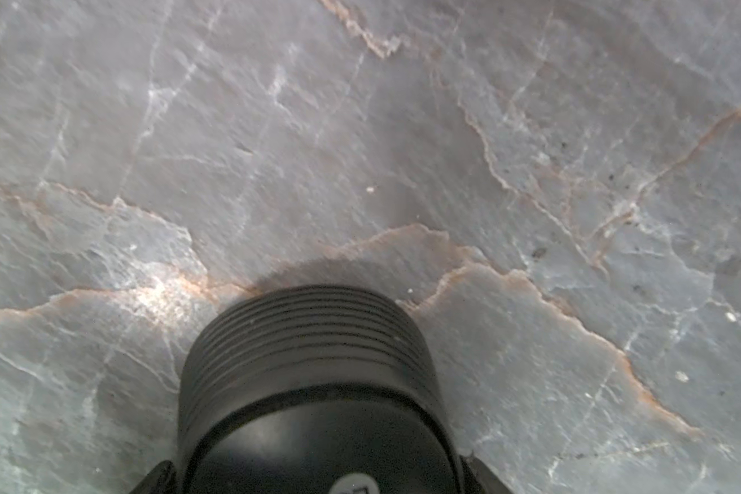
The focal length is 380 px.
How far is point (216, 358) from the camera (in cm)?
7.7
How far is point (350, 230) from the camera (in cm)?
9.2
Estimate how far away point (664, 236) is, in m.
0.096
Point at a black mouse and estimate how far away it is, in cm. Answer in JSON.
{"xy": [320, 465], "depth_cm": 6.6}
